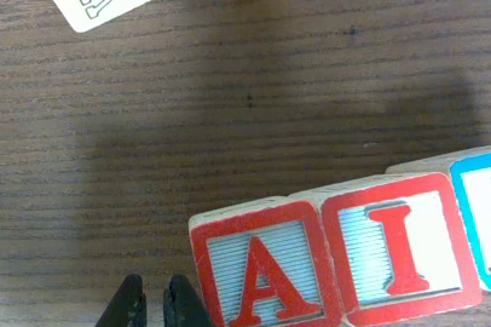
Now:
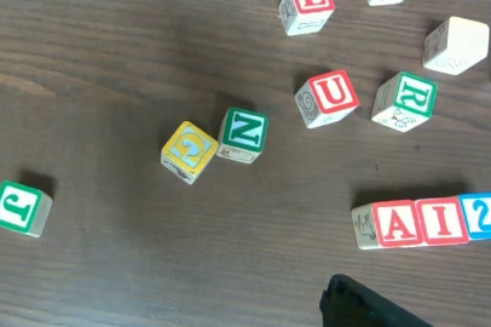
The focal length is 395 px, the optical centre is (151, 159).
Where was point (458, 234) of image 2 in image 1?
[452, 282]
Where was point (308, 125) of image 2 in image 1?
[78, 27]
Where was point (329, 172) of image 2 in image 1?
[135, 133]
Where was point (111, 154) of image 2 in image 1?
out of view
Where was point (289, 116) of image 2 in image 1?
[39, 14]
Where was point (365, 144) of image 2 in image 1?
[221, 48]
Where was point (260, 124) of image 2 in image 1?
out of view
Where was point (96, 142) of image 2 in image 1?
out of view
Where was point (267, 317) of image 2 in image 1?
out of view
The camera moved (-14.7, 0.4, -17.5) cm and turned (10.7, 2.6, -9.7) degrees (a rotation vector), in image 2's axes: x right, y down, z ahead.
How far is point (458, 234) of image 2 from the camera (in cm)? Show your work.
In image 1: (452, 282)
Lens distortion: small
Without the rotation = (452, 282) rotated by (-10.7, -2.6, 9.7) degrees = (418, 415)
Shift in y = 415 - 234 = 181 px
Pixels from centre = 415 - 159 = 256 px
Depth = (focal length * move down - pixels from centre * move ahead) / shift = (395 * 0.4 - 256 * (-17.5)) / 181 = (158 - (-4480)) / 181 = 4638 / 181 = 25.6 cm
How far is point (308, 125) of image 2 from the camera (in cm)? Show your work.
In image 1: (78, 27)
Lens distortion: small
Without the rotation = (78, 27) rotated by (-10.7, -2.6, 9.7) degrees = (80, 93)
Shift in x = 80 - 308 = -228 px
Pixels from centre = 80 - 151 = -71 px
Depth = (focal length * move right - pixels from centre * move ahead) / shift = (395 * (-14.7) - (-71) * (-17.5)) / (-228) = (-5806.5 - 1242.5) / (-228) = -7049 / (-228) = 30.9 cm
